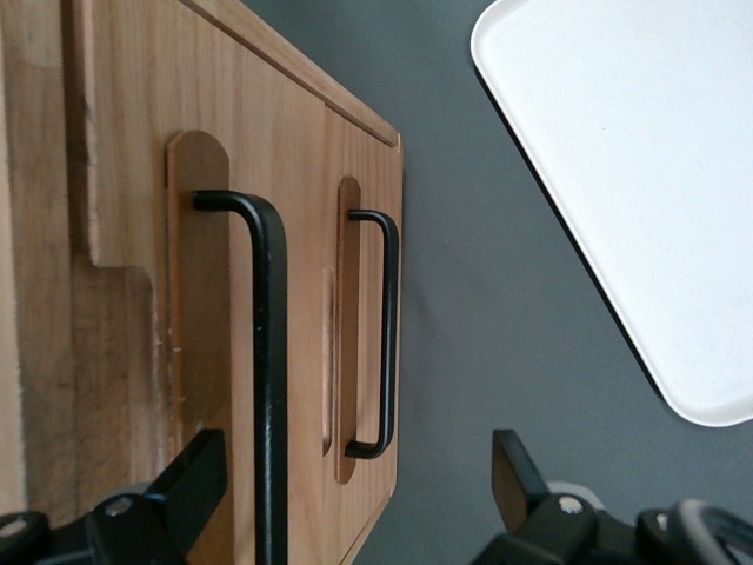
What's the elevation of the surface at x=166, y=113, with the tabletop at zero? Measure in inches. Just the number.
11.8
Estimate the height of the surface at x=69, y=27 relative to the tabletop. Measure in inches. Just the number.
13.0
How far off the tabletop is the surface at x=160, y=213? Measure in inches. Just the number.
11.9
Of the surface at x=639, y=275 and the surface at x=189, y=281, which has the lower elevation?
surface at x=639, y=275
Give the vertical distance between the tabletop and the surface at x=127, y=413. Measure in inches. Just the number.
12.4
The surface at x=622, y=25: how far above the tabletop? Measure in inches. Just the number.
0.0
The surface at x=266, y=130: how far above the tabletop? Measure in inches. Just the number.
9.5
